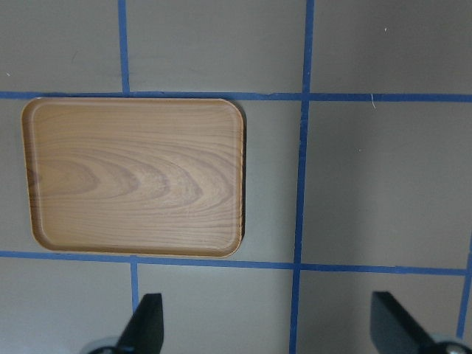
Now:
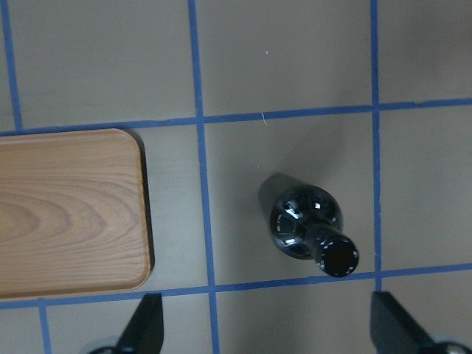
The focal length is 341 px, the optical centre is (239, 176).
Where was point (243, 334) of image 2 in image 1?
[321, 313]
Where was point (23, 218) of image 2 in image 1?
[124, 179]
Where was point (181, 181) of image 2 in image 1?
[279, 157]
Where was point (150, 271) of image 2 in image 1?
[240, 242]
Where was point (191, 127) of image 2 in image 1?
[296, 103]
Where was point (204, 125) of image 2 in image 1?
[309, 102]
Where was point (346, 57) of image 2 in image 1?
out of view
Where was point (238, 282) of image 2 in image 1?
[324, 262]
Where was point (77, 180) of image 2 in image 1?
[178, 147]
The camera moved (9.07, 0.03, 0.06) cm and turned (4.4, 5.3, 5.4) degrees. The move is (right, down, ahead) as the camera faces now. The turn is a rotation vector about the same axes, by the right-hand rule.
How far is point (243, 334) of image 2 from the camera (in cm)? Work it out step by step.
In image 1: (321, 313)
Lens distortion: small
With the camera's turn undone = (321, 313) rotated by (-4.4, -5.3, -5.4) degrees = (304, 334)
Shift in x = 304 - 243 = 61 px
Pixels from centre = 304 - 239 = 65 px
Depth = (focal length * move right - pixels from centre * move ahead) / shift = (341 * 9.07 - 65 * 0.06) / 61 = (3092.87 - 3.9) / 61 = 3088.97 / 61 = 50.6 cm
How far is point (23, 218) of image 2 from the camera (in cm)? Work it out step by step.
In image 1: (124, 179)
Lens distortion: small
With the camera's turn undone = (124, 179) rotated by (-4.4, -5.3, -5.4) degrees = (89, 219)
Shift in x = 89 - 23 = 66 px
Pixels from centre = 89 - 239 = -150 px
Depth = (focal length * move right - pixels from centre * move ahead) / shift = (341 * 9.07 - (-150) * 0.06) / 66 = (3092.87 - (-9)) / 66 = 3101.87 / 66 = 47.0 cm
